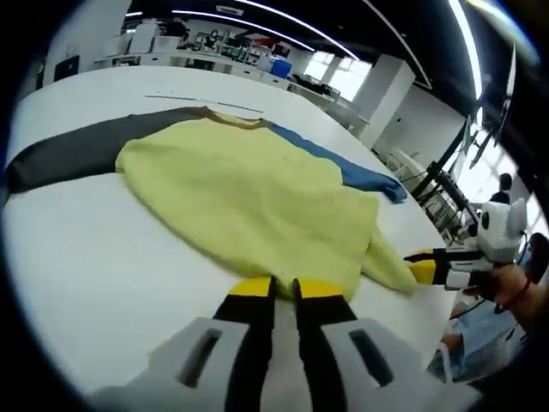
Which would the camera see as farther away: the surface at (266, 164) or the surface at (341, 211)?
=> The surface at (266, 164) is deeper.
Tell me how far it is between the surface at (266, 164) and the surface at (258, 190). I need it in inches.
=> Approximately 2.7 inches.
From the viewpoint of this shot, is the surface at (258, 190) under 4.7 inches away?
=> no
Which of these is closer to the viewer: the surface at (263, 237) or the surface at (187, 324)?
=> The surface at (187, 324) is nearer.
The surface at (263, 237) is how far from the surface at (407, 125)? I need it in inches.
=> About 209.4 inches apart.
